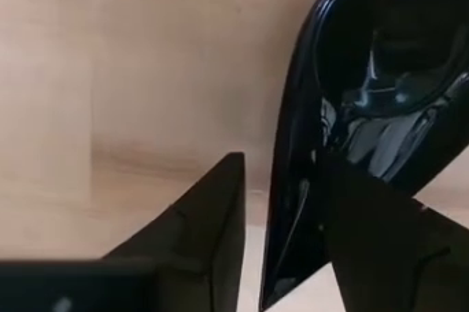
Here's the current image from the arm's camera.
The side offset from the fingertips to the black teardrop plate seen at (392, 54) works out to 2.2 centimeters to the right.
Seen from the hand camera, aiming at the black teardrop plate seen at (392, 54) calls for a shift up.
